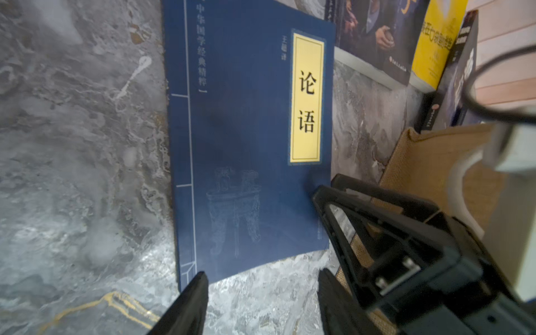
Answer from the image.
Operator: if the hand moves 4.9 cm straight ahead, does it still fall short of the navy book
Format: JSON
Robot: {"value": true}
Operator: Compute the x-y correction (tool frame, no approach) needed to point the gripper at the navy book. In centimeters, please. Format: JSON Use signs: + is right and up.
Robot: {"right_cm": -1.2, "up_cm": 4.2}
